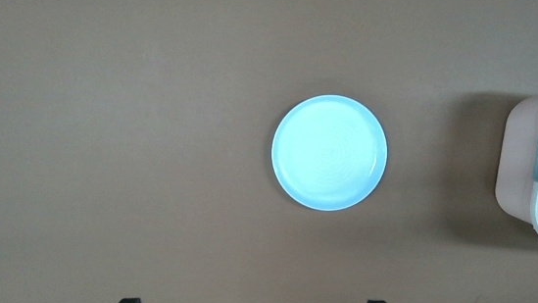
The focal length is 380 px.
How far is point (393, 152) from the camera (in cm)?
63.0
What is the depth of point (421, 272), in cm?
65.2
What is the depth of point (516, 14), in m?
0.608
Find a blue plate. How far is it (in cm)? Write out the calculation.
Pixel: (330, 151)
Opposite edges: (288, 194), (371, 110)
Size in the image = √((371 - 288)² + (194 - 110)²) = 118 px
Physical size ≈ 18.9 cm
Depth = focal length × physical size / size in the image = 380 × 18.9 / 118 = 60.9 cm
